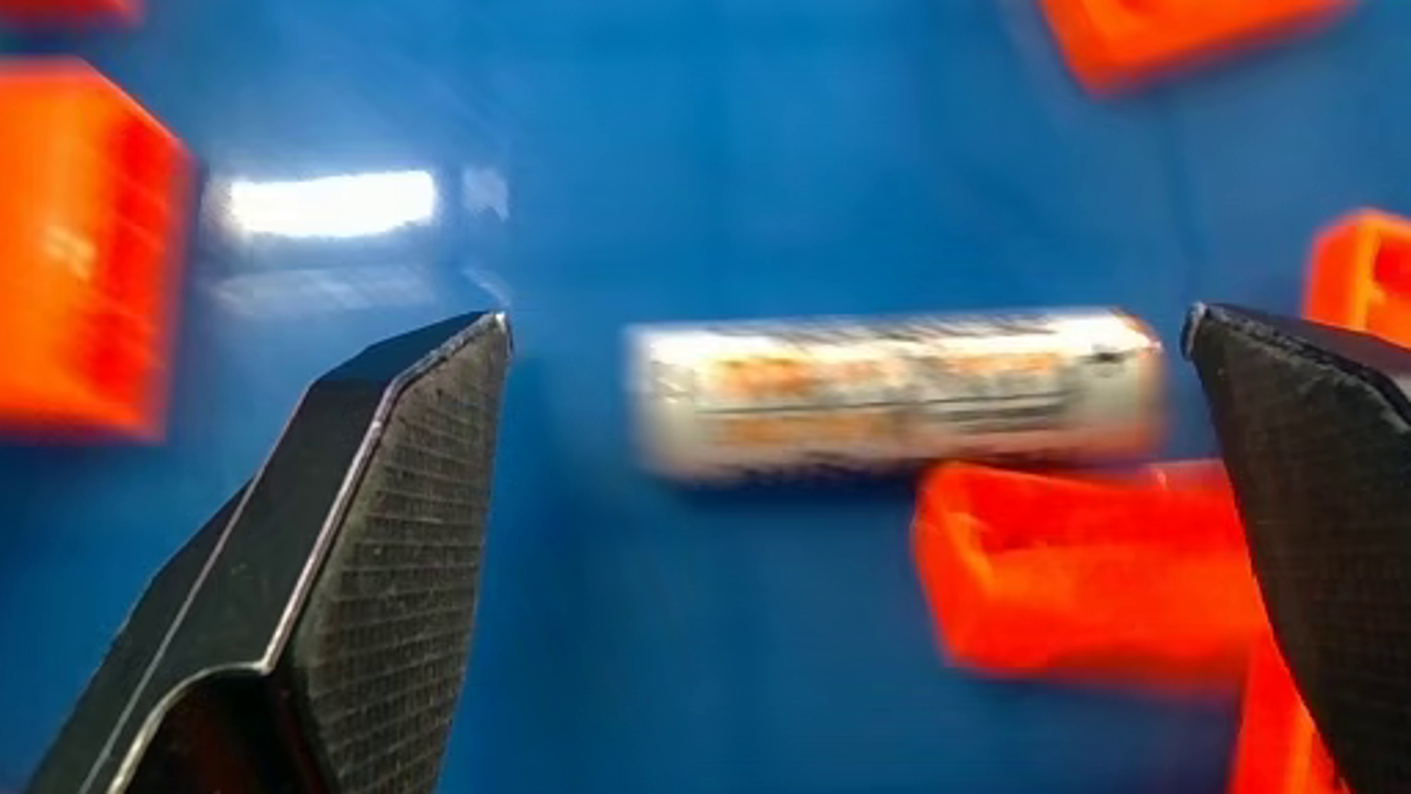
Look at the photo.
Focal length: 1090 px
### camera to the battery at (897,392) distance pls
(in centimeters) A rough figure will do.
That's 11 cm.

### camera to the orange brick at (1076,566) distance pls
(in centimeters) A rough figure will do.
That's 10 cm.

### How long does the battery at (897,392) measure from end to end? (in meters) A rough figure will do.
I'd say 0.05 m.

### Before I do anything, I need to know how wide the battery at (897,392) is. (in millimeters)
Probably around 15 mm.

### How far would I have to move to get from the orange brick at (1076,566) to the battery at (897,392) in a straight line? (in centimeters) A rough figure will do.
It comes to 2 cm.

